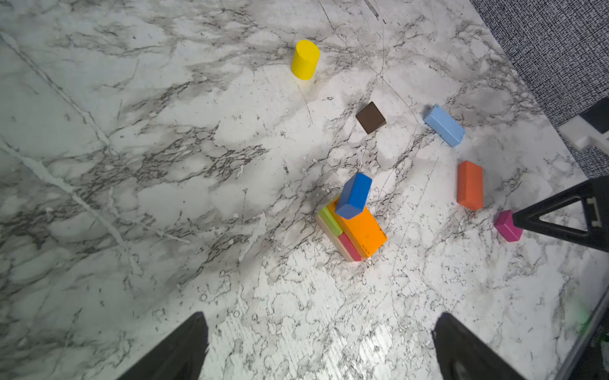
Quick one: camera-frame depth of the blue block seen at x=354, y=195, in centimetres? approx. 18.8 cm
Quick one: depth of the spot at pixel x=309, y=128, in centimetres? approx. 28.4 cm
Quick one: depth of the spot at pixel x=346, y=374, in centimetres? approx. 21.3 cm
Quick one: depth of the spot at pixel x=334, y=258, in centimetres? approx. 24.4 cm
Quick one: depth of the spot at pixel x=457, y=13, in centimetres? approx. 45.9 cm
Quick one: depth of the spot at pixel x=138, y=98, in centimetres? approx. 24.4 cm
